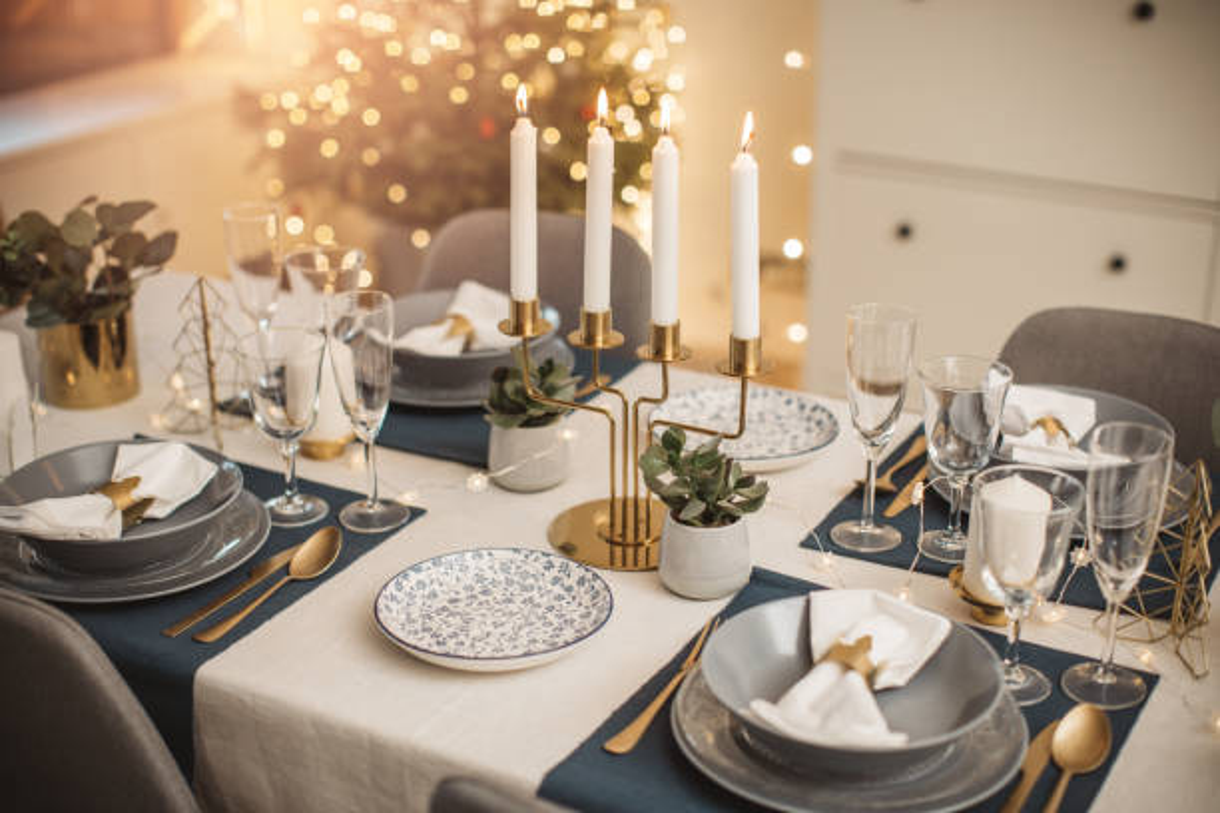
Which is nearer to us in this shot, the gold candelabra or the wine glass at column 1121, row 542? The wine glass
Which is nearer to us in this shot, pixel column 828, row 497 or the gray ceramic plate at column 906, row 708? The gray ceramic plate at column 906, row 708
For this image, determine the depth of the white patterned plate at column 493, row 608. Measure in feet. 5.3 ft
